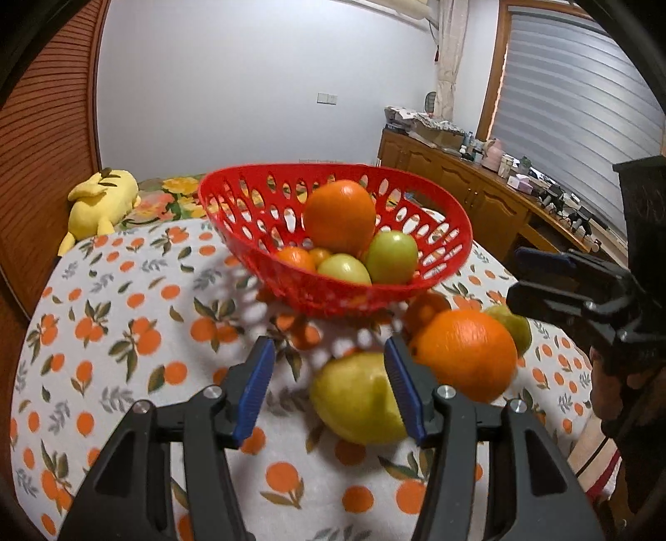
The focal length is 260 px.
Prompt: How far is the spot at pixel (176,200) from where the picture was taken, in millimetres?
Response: ~949 mm

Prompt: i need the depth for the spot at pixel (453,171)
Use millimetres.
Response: ~1478 mm

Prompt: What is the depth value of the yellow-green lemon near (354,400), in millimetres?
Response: ~125 mm

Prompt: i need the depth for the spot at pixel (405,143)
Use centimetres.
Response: ~185.8 cm

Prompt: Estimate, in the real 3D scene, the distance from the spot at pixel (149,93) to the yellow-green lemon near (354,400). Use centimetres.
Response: ~220.7 cm

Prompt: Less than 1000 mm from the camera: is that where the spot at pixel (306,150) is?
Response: no

